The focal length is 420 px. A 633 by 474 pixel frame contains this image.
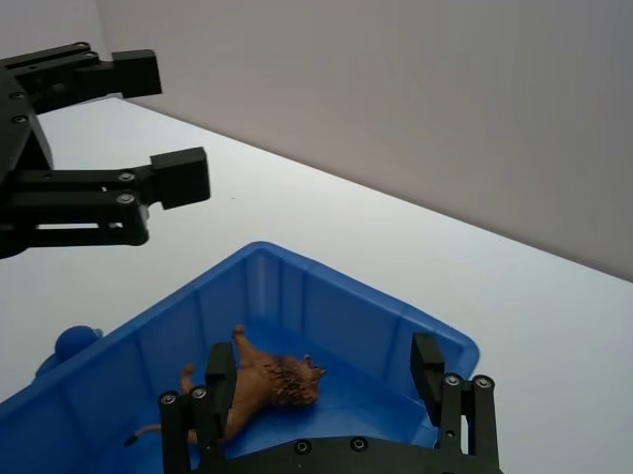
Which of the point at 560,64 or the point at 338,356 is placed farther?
the point at 560,64

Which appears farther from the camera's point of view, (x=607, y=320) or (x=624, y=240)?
(x=624, y=240)

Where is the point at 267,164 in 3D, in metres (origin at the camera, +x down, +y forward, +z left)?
(-0.103, 0.597, 0.070)

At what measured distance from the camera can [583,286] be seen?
419mm

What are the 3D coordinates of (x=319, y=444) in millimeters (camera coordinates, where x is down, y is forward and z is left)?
(56, 112, -1)

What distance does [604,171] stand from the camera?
0.41 meters

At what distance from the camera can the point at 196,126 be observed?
69.2 cm

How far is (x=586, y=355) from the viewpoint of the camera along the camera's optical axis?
34.9cm

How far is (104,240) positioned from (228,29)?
1.748 feet

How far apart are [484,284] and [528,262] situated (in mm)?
67

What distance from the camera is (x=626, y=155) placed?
1.294 feet

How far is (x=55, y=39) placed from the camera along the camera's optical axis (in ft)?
2.27

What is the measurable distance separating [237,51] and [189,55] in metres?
0.10

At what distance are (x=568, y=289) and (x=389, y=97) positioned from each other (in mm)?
283

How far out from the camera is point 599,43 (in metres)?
0.37

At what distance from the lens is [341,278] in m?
0.29

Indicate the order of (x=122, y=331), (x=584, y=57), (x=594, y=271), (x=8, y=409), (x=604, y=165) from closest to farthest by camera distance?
(x=8, y=409) → (x=122, y=331) → (x=584, y=57) → (x=604, y=165) → (x=594, y=271)

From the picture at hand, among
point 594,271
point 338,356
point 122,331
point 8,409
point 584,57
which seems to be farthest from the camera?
point 594,271

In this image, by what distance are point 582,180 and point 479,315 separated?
18.0 centimetres

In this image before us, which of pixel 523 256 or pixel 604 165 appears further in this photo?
pixel 523 256

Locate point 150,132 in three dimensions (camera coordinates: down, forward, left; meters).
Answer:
(-0.167, 0.668, 0.265)

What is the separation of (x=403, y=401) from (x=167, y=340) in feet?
0.55

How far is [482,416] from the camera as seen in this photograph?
139mm
